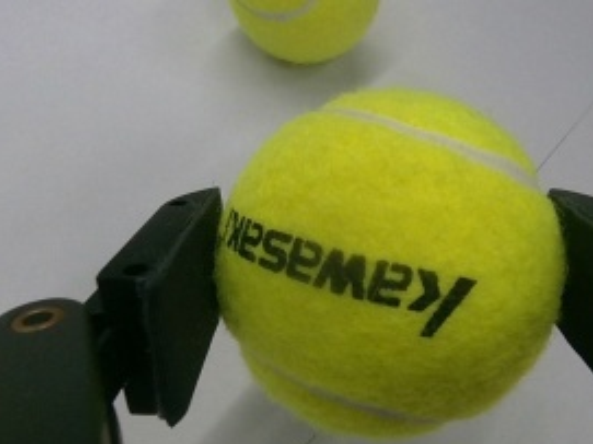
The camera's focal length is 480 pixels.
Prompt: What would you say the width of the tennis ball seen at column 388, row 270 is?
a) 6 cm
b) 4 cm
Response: a) 6 cm

